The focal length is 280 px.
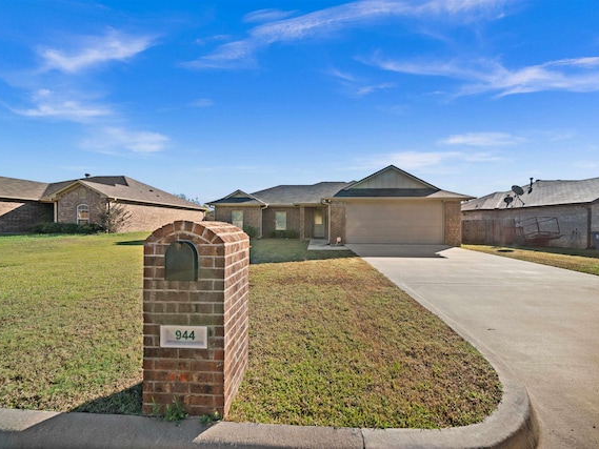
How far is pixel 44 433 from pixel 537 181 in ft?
87.7

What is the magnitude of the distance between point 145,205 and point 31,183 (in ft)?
39.4

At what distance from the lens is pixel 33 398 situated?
240cm

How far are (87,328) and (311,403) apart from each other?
338 cm

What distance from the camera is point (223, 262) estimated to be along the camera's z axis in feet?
7.06

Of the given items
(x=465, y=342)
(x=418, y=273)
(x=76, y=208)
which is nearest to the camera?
(x=465, y=342)

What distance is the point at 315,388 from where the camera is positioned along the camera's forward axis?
250 cm

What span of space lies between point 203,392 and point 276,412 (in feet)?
1.89

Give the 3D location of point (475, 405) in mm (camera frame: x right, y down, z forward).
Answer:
(1415, 1459, 2237)

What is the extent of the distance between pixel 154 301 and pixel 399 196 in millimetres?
14488

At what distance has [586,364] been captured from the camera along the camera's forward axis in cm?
299

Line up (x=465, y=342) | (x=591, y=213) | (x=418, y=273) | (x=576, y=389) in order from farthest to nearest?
1. (x=591, y=213)
2. (x=418, y=273)
3. (x=465, y=342)
4. (x=576, y=389)

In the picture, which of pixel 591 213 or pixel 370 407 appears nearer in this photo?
pixel 370 407

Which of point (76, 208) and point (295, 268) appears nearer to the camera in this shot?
point (295, 268)

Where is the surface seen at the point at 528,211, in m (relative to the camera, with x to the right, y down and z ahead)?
(14.94, -0.81, 18.01)

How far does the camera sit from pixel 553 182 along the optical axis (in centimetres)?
1944

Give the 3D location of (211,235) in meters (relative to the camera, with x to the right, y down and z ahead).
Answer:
(-0.67, 0.08, 2.17)

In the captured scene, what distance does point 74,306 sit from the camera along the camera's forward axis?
191 inches

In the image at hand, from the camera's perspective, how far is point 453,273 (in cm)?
785

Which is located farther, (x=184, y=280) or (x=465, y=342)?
(x=465, y=342)

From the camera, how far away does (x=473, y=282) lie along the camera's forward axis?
6834mm

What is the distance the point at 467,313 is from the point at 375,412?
328 centimetres

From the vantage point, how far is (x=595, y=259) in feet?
36.6
